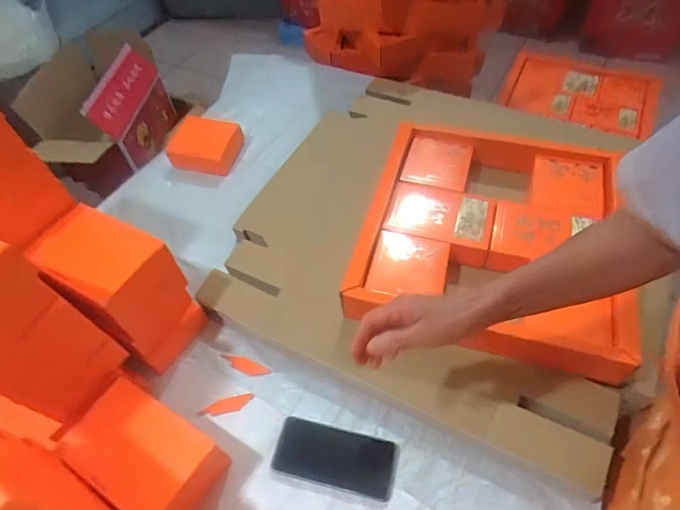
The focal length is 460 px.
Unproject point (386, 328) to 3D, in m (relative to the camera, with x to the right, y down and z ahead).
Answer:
(0.045, 0.071, 0.449)

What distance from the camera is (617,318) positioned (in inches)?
24.01

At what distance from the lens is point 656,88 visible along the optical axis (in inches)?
54.80

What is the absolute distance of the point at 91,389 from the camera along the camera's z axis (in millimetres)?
600

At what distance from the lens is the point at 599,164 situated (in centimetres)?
79.8

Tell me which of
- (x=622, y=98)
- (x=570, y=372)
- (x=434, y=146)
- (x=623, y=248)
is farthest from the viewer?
(x=622, y=98)

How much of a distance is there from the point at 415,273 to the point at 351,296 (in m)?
0.115

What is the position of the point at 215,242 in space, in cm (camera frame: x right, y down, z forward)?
(-25.3, -2.6, 94.2)

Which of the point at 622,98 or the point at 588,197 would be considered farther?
the point at 622,98

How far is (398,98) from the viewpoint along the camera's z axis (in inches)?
43.98

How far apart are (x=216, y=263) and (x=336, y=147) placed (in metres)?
0.363

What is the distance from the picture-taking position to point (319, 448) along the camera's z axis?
2.120 ft

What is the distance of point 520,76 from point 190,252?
44.53 inches

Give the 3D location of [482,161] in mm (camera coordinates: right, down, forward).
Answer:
(264, -173, 856)

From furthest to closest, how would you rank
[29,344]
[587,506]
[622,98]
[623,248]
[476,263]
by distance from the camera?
[622,98]
[476,263]
[587,506]
[29,344]
[623,248]

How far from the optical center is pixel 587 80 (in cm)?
141.7

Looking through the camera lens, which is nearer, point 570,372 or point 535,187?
point 570,372

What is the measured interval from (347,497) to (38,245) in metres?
0.540

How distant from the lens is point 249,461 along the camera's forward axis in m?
0.653

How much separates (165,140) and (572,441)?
1.715 m

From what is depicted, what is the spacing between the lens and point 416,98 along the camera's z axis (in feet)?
3.637

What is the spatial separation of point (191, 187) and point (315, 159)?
28.0 cm

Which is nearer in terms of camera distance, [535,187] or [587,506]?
[587,506]
